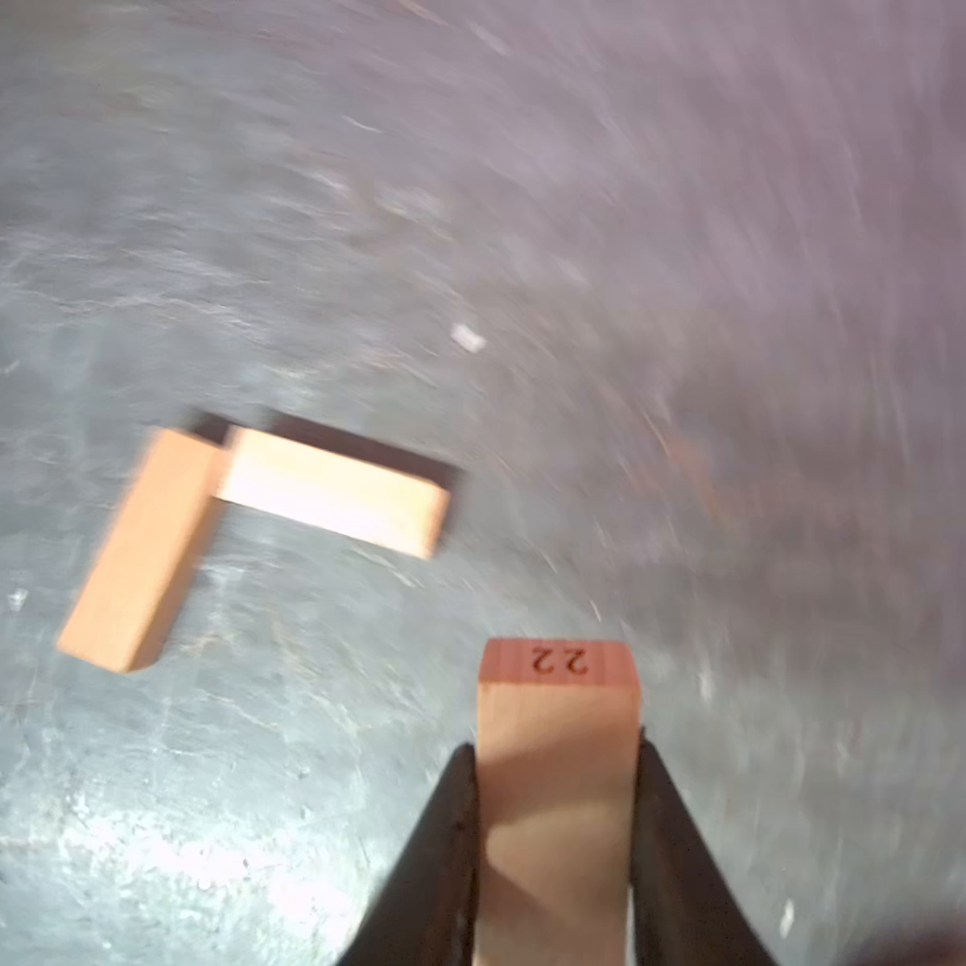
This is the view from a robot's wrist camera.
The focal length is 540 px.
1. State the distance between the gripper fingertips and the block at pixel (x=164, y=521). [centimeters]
Approximately 16.4 cm.
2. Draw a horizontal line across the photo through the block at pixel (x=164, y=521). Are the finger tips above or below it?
Below.
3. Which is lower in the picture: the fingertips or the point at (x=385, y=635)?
The fingertips.
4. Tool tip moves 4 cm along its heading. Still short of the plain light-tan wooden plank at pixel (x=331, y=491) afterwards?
yes
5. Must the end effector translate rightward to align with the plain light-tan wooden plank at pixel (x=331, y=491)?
no
